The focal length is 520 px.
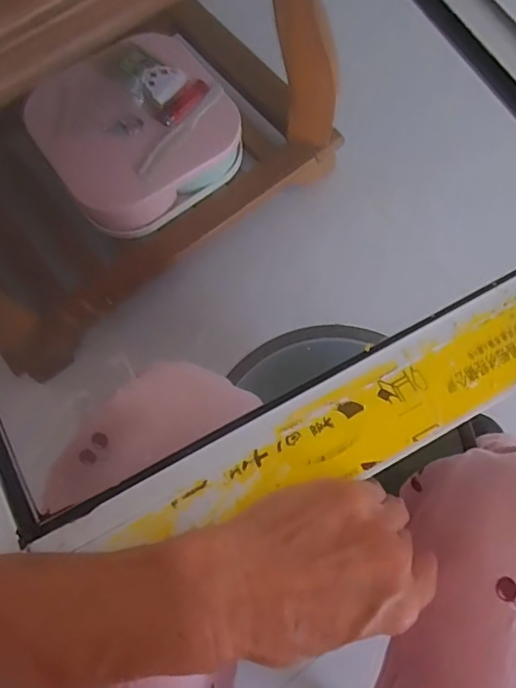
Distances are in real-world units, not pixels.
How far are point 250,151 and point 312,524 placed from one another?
2.260 feet

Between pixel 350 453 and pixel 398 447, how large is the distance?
0.075ft

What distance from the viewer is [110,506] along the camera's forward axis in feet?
0.798

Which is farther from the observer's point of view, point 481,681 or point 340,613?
point 481,681

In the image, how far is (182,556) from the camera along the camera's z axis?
0.198 metres

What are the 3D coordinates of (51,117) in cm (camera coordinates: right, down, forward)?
(-28.4, -31.1, 72.1)

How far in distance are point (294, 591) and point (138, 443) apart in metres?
0.135

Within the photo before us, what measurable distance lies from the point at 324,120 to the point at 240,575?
0.646m

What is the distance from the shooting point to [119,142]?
0.710 meters

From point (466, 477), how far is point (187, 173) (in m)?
0.536

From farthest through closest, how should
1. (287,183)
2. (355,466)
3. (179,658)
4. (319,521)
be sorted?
1. (287,183)
2. (355,466)
3. (319,521)
4. (179,658)

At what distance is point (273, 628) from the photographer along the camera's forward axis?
0.201 m

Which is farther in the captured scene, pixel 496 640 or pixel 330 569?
pixel 496 640

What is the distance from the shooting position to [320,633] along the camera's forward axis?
20.6 cm

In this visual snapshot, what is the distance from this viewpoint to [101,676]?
191 mm

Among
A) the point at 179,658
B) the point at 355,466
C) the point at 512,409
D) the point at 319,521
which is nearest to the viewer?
the point at 179,658

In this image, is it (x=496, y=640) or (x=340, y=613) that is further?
(x=496, y=640)

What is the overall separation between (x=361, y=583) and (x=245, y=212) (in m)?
0.698

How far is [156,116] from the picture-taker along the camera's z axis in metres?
0.710

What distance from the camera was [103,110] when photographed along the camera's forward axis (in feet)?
2.351

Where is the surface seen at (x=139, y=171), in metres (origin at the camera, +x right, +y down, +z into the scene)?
(-0.156, -0.227, 0.691)

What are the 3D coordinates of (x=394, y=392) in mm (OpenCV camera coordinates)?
(67, 24, 256)

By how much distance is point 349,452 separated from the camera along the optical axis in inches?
9.77
